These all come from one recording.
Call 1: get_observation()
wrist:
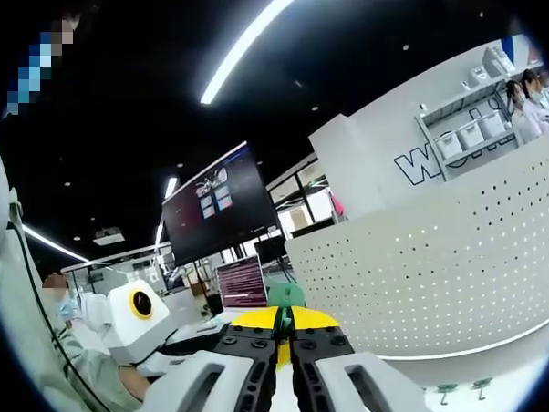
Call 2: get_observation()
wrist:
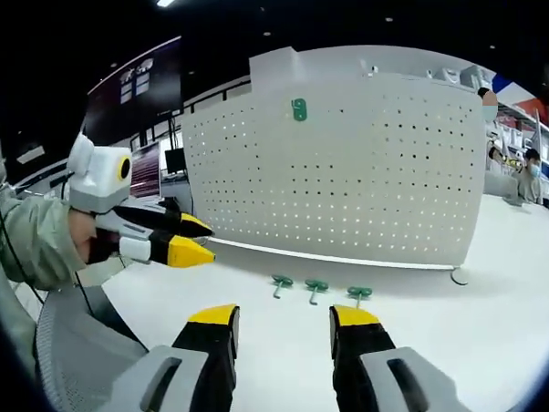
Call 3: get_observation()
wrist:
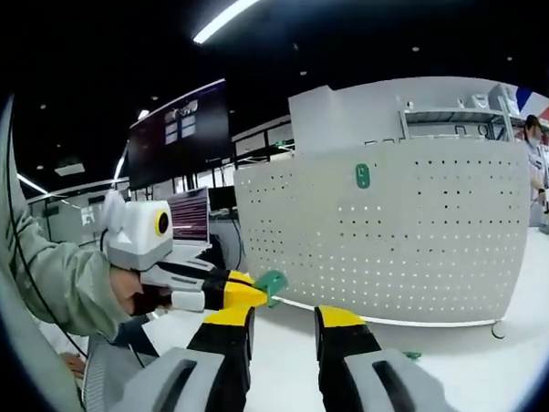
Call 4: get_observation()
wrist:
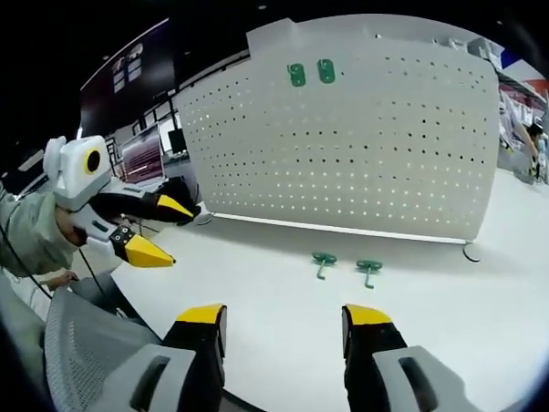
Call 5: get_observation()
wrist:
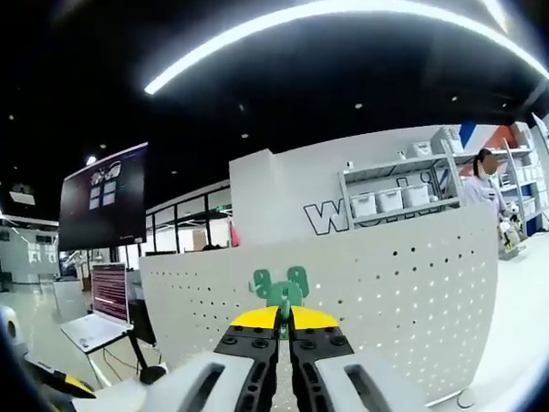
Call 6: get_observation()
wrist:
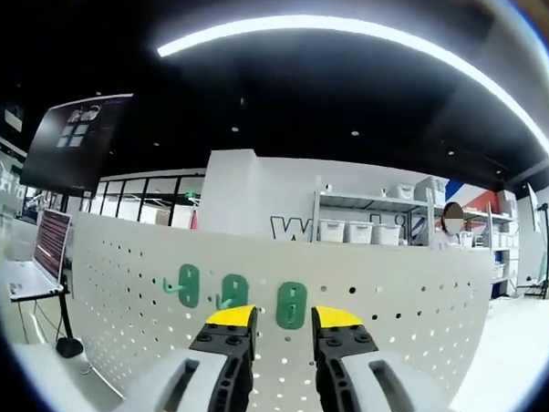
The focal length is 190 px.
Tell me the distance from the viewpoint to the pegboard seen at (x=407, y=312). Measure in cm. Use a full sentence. From the viewpoint of this photo, the pegboard seen at (x=407, y=312) is 13 cm away.
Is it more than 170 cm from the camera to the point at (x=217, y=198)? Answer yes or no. Yes.
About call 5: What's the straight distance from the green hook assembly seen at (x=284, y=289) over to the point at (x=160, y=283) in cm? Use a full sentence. The green hook assembly seen at (x=284, y=289) and the point at (x=160, y=283) are 34 cm apart.
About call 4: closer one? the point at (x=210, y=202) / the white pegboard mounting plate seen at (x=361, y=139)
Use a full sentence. Of the point at (x=210, y=202) and the white pegboard mounting plate seen at (x=361, y=139), the lower depth value goes to the white pegboard mounting plate seen at (x=361, y=139).
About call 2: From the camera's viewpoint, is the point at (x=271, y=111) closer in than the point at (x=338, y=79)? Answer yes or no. No.
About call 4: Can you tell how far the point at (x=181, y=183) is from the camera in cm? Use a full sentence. The point at (x=181, y=183) lies at roughly 249 cm from the camera.
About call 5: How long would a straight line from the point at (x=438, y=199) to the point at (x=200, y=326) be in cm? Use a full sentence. The Euclidean distance from the point at (x=438, y=199) to the point at (x=200, y=326) measures 315 cm.
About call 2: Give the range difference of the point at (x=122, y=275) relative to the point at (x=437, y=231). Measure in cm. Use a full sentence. The front-to-back separation from the point at (x=437, y=231) back to the point at (x=122, y=275) is 12 cm.
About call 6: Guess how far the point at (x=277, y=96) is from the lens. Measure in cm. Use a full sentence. In camera coordinates, the point at (x=277, y=96) has a depth of 191 cm.
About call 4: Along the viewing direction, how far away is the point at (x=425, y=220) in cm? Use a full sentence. The point at (x=425, y=220) has a depth from the camera of 28 cm.
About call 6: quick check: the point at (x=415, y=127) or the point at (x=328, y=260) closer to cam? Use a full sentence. Looking at the point at (x=415, y=127) and the point at (x=328, y=260), the camera sits closer to the point at (x=328, y=260).
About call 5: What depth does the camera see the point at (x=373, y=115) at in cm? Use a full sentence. The point at (x=373, y=115) sits 230 cm from the camera.
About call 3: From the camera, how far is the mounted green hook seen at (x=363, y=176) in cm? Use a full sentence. Relative to the camera, the mounted green hook seen at (x=363, y=176) sits at a depth of 32 cm.
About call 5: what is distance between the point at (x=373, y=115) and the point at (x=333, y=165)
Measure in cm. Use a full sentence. The estimated distance from the point at (x=333, y=165) to the point at (x=373, y=115) is 100 cm.
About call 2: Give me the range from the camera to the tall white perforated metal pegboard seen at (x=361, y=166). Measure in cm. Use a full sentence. Along the camera's viewing axis, the tall white perforated metal pegboard seen at (x=361, y=166) is 31 cm out.
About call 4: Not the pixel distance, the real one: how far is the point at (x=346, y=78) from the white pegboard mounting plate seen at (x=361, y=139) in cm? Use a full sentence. The point at (x=346, y=78) and the white pegboard mounting plate seen at (x=361, y=139) sit about 11 cm from each other.
